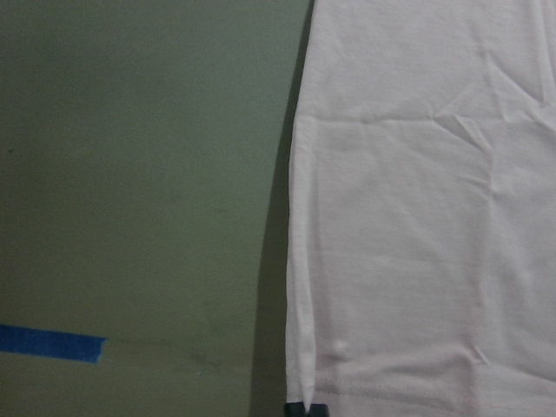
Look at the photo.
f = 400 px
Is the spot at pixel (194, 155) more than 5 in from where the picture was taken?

yep

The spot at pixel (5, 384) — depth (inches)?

6

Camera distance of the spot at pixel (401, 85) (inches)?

8

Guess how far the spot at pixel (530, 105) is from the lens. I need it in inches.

8

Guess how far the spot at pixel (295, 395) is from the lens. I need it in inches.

6

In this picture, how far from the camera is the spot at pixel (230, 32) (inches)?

7

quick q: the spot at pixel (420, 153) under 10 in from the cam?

yep

